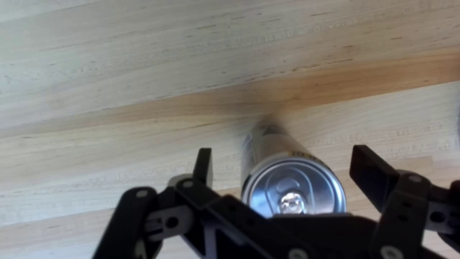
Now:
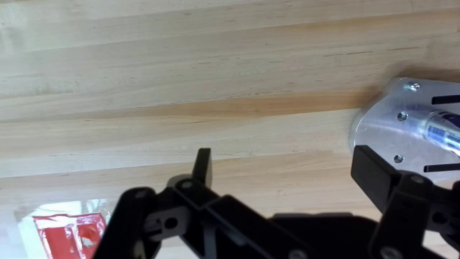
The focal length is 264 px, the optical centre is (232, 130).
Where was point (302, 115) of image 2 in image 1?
[374, 99]
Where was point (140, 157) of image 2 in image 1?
[111, 193]
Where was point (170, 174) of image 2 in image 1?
hidden
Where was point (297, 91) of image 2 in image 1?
[361, 59]
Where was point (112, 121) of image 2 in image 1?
[65, 136]
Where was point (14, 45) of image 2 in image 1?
out of view
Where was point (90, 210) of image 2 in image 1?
out of view
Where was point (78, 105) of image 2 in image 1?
[11, 113]
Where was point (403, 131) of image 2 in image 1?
out of view
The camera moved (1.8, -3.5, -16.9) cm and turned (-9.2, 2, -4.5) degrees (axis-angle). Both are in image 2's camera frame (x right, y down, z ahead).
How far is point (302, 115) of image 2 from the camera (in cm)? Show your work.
Same point in image 1: (374, 99)
Lens distortion: small
Without the rotation = (374, 99) rotated by (9.2, -2, 4.5) degrees = (370, 67)
Parallax in x = 370 - 302 = 68 px
Pixels from centre = 370 - 232 = 138 px
Depth = (focal length * move right - pixels from centre * move ahead) / parallax = (264 * 1.8 - 138 * (-16.9)) / 68 = (475.2 - (-2332.2)) / 68 = 2807.4 / 68 = 41.3 cm
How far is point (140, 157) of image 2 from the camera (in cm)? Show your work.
Same point in image 1: (111, 193)
Lens distortion: small
Without the rotation = (111, 193) rotated by (9.2, -2, 4.5) degrees = (100, 140)
Parallax in x = 100 - 140 = -40 px
Pixels from centre = 100 - 232 = -132 px
Depth = (focal length * move right - pixels from centre * move ahead) / parallax = (264 * 1.8 - (-132) * (-16.9)) / (-40) = (475.2 - 2230.8) / (-40) = -1755.6 / (-40) = 43.9 cm
